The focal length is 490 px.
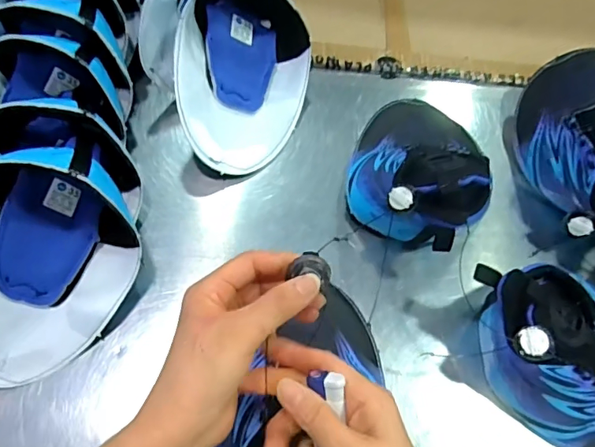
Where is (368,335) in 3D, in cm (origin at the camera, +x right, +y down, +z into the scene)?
(6.5, 10.3, 44.6)

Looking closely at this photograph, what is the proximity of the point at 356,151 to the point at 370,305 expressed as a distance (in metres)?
0.180

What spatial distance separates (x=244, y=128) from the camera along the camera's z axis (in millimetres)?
532

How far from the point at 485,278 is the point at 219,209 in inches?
10.35

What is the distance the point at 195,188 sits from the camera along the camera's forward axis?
0.511m

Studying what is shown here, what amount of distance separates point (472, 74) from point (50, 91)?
1.583 feet

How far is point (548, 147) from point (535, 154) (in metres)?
0.017

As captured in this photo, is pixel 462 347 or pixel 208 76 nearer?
pixel 462 347

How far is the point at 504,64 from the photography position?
24.95 inches

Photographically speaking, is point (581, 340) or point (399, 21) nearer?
point (581, 340)

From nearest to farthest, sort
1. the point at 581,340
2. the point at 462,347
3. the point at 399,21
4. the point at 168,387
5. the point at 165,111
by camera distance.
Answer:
the point at 168,387 < the point at 581,340 < the point at 462,347 < the point at 165,111 < the point at 399,21

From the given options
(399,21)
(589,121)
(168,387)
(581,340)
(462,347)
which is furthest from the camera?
(399,21)

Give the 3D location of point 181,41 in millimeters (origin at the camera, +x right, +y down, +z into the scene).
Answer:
(-116, -180, 487)

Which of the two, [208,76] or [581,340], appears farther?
[208,76]

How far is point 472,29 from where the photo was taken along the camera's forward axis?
667 mm

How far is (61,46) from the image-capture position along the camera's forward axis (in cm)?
43.9

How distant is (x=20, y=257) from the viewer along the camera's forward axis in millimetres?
398

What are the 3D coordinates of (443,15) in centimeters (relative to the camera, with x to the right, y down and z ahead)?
(19.3, -27.6, 67.4)

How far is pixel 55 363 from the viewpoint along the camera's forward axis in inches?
16.05

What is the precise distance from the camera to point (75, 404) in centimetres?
39.9

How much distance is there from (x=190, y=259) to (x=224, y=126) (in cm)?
14.7

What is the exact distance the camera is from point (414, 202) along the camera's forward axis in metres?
0.439

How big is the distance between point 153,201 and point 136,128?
102 mm
